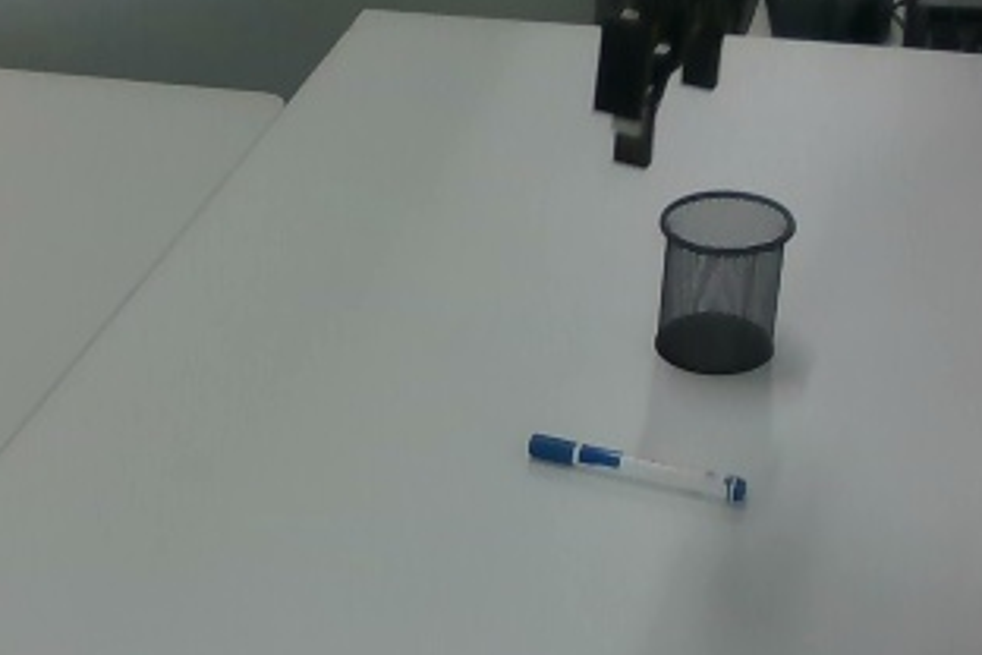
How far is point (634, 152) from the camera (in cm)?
107.0
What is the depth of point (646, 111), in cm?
104.8
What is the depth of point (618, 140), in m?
1.07
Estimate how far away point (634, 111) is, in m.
1.03
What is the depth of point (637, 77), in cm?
101.9
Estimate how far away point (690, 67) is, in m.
1.13
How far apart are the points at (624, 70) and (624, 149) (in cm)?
6.3
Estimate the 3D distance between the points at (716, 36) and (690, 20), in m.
0.08
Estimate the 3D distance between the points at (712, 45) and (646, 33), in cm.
13.1
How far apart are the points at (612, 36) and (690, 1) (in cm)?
5.6
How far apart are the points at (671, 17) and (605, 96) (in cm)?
5.3
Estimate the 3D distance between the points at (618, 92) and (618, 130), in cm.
2.5
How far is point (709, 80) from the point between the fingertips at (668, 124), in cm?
4.4
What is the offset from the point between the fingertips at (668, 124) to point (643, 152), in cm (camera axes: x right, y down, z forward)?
-2.3, 2.4, -3.9
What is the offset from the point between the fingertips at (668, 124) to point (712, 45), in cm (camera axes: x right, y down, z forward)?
2.6, -4.6, 0.1
